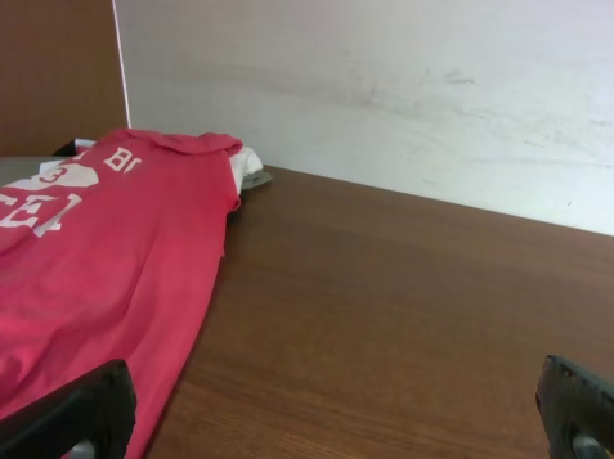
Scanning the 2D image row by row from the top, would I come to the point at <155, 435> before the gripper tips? no
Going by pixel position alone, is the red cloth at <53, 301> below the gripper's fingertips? no
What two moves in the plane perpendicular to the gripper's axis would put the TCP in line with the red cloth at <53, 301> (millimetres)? left 215 mm, down 112 mm
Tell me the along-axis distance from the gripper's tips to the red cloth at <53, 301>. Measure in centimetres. 18.6 cm
